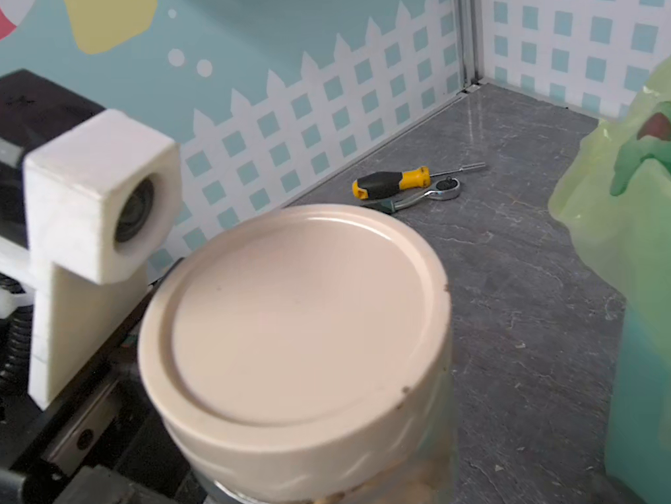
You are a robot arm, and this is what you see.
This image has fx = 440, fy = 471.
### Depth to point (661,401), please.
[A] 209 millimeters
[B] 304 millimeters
A

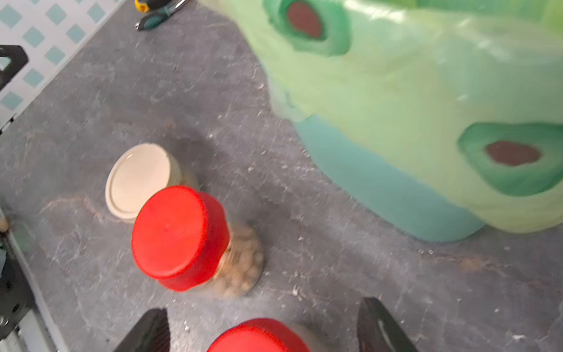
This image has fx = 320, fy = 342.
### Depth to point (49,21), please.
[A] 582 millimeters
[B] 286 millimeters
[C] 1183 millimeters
A

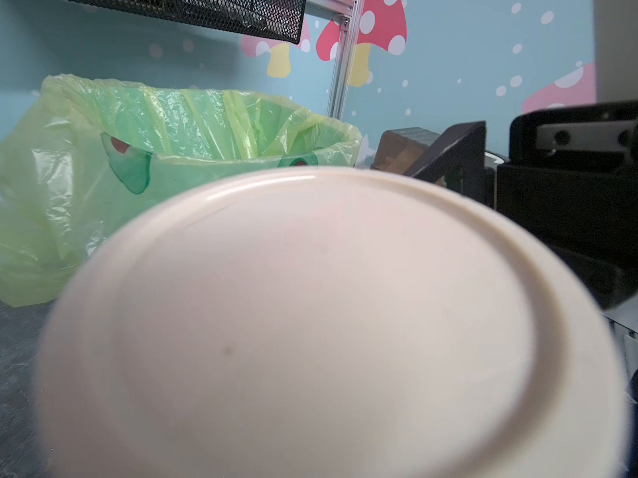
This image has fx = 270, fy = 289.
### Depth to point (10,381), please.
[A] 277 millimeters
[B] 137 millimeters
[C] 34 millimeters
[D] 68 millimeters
A

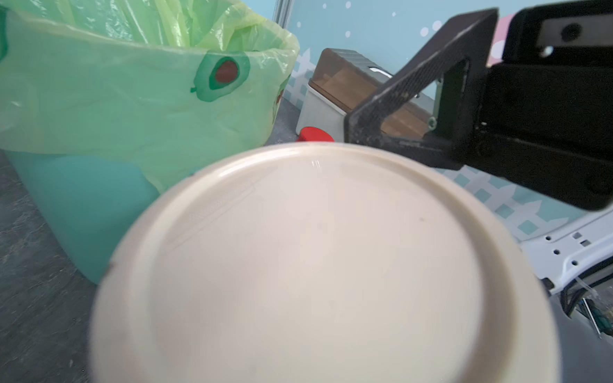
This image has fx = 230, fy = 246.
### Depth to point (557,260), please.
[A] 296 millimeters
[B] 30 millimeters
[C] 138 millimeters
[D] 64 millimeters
A

